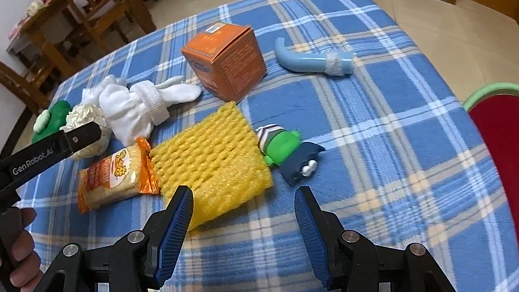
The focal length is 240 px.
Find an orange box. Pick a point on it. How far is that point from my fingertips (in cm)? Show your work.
Where the fingertips would meet: pixel (247, 194), depth: about 12.9 cm
Orange box: pixel (224, 64), depth: about 16.3 cm
Ahead = object depth - fingertip depth = 16.3 - 12.9 = 3.4 cm
Right of the fingertips: about -1.7 cm
Down from the fingertips: about -8.3 cm
Straight-line distance = sqrt(ahead^2 + right^2 + down^2) = sqrt(3.4^2 + (-1.7)^2 + (-8.3)^2) = 9.1 cm
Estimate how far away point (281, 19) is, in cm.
24.9
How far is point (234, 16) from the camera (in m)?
0.282
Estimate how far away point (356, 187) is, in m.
0.129
